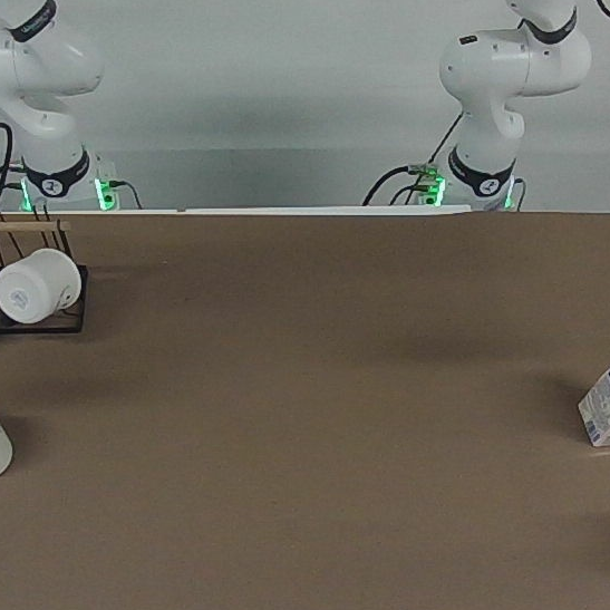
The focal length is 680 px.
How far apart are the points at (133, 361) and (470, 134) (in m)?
0.739
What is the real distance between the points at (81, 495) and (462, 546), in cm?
50.9
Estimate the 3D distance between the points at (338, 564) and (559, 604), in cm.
27.6
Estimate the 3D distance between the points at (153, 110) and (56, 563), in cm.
126.7
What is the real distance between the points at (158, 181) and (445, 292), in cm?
110.0
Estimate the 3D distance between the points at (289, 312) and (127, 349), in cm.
26.4
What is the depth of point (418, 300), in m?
1.134
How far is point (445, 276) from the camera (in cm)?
117.0
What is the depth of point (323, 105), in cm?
179.3
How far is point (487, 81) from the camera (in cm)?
112.1
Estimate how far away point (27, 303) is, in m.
0.963
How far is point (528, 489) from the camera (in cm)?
94.0
